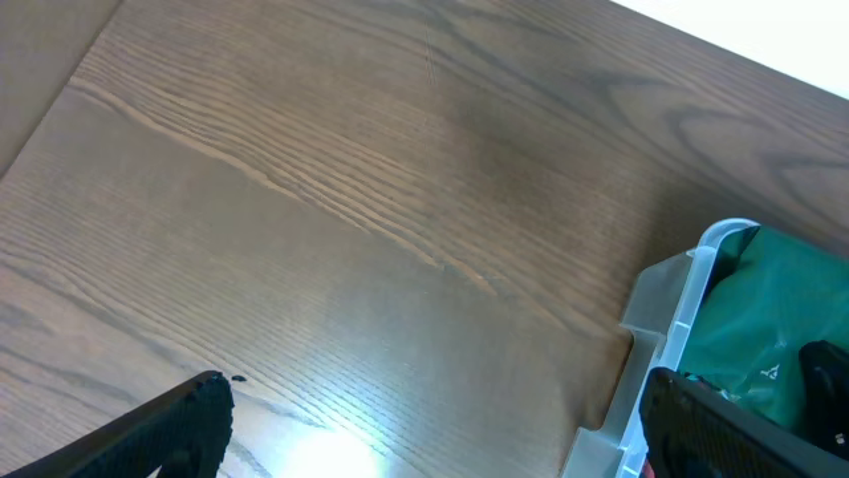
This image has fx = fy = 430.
<question>What distance along the pointing axis separates the jaws from the container at x=673, y=307, in cm?</question>
<answer>18.1</answer>
<question>From the wrist camera view, is the container at x=673, y=307 on the gripper's left side?</question>
<answer>No</answer>
